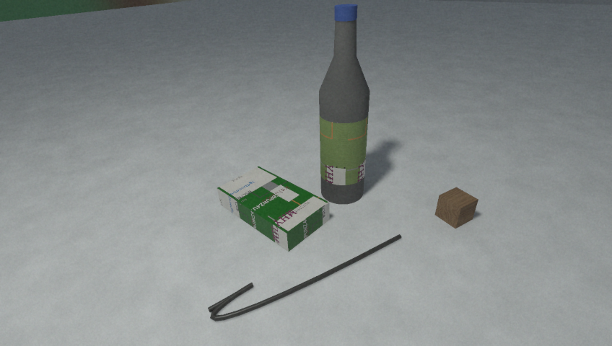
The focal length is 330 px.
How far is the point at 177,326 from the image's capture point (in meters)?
0.379

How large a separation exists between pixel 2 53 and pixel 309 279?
2.366 m

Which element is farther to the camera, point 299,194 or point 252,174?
point 252,174

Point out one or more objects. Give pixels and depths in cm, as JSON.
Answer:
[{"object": "box", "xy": [274, 206], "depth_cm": 50.1}, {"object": "cube", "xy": [456, 207], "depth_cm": 48.2}, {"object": "bottle", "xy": [343, 115], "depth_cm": 47.2}]

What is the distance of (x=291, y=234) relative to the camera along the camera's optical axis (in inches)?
18.12

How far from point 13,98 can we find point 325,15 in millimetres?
2160

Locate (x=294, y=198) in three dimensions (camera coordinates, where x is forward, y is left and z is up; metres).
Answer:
(0.516, 0.018, -0.040)

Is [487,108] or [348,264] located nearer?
[348,264]

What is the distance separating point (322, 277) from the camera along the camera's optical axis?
425mm

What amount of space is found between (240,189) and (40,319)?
0.299 metres

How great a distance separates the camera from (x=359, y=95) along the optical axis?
462 millimetres

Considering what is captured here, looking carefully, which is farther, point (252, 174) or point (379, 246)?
point (252, 174)

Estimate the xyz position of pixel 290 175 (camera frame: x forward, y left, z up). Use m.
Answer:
(0.643, 0.031, -0.005)

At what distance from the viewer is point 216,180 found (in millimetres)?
639

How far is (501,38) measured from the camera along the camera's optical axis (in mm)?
1626

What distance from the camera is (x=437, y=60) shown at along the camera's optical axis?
1330mm

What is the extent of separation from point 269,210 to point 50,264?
323 millimetres

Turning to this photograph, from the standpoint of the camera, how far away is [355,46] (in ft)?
1.475
